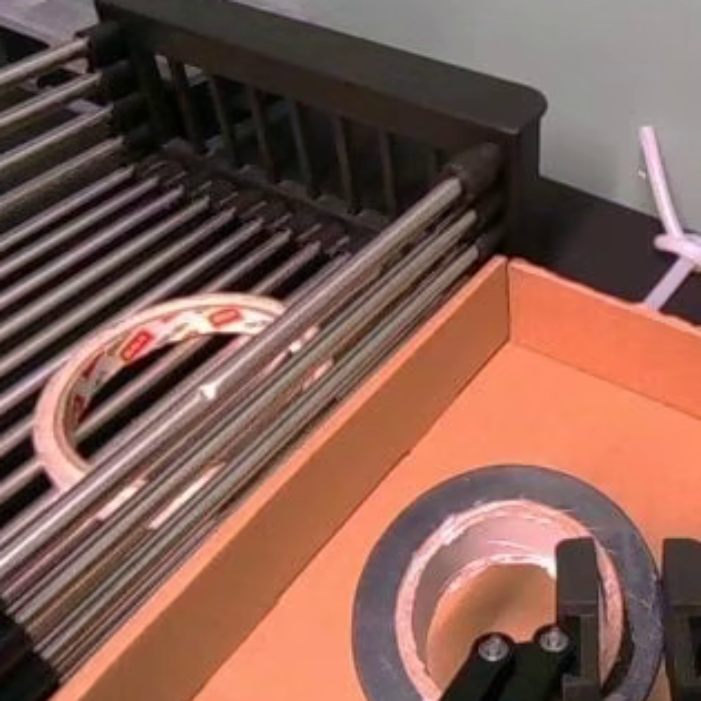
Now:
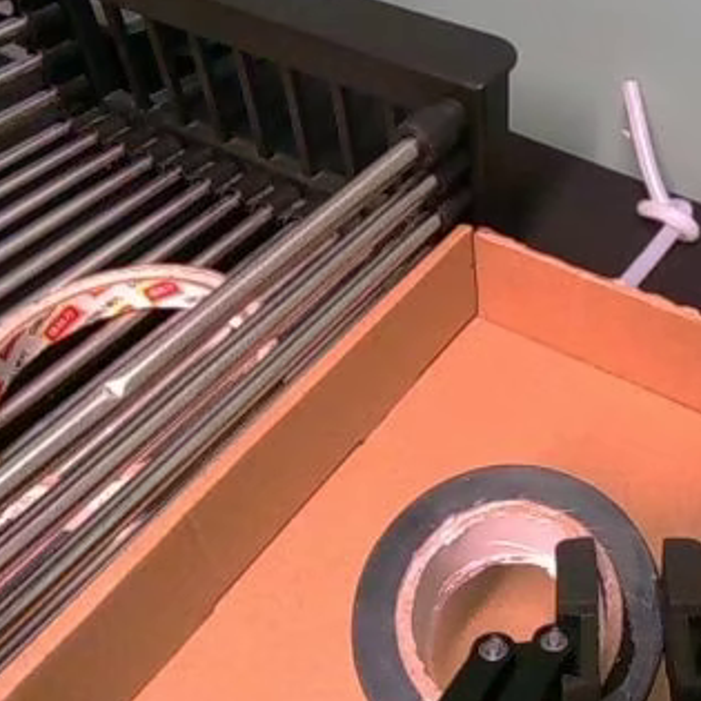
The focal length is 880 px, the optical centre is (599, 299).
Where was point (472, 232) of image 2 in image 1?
[507, 262]
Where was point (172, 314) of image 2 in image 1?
[235, 338]
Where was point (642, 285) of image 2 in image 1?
[661, 309]
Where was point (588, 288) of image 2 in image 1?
[612, 312]
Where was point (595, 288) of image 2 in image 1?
[619, 312]
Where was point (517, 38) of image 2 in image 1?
[545, 89]
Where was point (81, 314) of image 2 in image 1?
[152, 338]
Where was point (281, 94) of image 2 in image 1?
[328, 140]
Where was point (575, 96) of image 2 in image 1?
[595, 140]
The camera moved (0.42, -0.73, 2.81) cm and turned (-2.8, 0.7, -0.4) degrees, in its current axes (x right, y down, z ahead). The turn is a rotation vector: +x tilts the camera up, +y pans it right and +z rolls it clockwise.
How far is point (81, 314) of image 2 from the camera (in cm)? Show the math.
Same point in image 1: (152, 338)
Lens distortion: small
Without the rotation = (152, 338) rotated by (2.8, -0.7, 0.4) degrees = (139, 292)
Shift in x = 139 − 81 = 58 px
Pixels from centre = 139 − 599 = -460 px
Depth = (focal length × move right − pixels from centre × move ahead) / shift = (880 × 0.42 − (-460) × 2.81) / 58 = (369.6 − (-1292.6)) / 58 = 1662.2 / 58 = 28.7 cm
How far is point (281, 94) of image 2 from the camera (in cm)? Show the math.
Same point in image 1: (328, 140)
Lens distortion: small
Without the rotation = (328, 140) rotated by (2.8, -0.7, 0.4) degrees = (315, 92)
Shift in x = 315 − 281 = 34 px
Pixels from centre = 315 − 599 = -284 px
Depth = (focal length × move right − pixels from centre × move ahead) / shift = (880 × 0.42 − (-284) × 2.81) / 34 = (369.6 − (-798.04)) / 34 = 1167.64 / 34 = 34.3 cm
